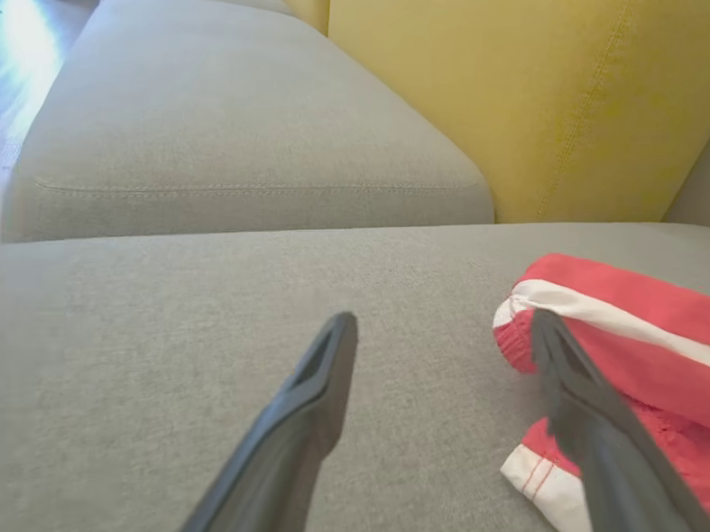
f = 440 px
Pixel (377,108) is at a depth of 72.0 centimetres.
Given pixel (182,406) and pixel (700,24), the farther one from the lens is pixel (700,24).
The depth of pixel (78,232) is 45.4 centimetres.
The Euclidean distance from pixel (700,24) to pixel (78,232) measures 72.4 centimetres.
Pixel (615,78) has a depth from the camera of 49.1 centimetres.
